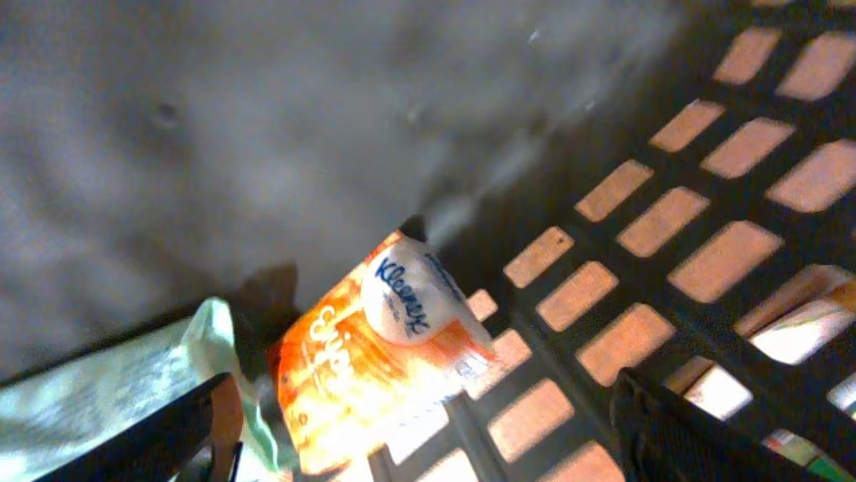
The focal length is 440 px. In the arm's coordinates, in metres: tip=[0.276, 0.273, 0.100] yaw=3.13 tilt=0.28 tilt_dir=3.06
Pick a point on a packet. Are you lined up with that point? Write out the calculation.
Packet: at (381, 352)
Where the gripper would land: (368, 237)
Gap right in the image: about -0.003 m
Gap up in the image: about -0.024 m
Image right, in the arm's axes = (cos(yaw), sin(yaw)) = (cos(3.13), sin(3.13)) = (-1.000, 0.012)
Image up, in the arm's axes = (-sin(yaw), cos(yaw)) = (-0.012, -1.000)
Move = gap right * image right + gap up * image up = -0.003 * (-1.000, 0.012) + (-0.024) * (-0.012, -1.000) = (0.003, 0.024) m
Goal = tip + move = (0.276, 0.273) + (0.003, 0.024) = (0.279, 0.297) m
Length of the move = sqrt(0.003^2 + 0.024^2) = 0.024 m
Lined up (within 0.02 m)? 0.024 >= 0.02, so no
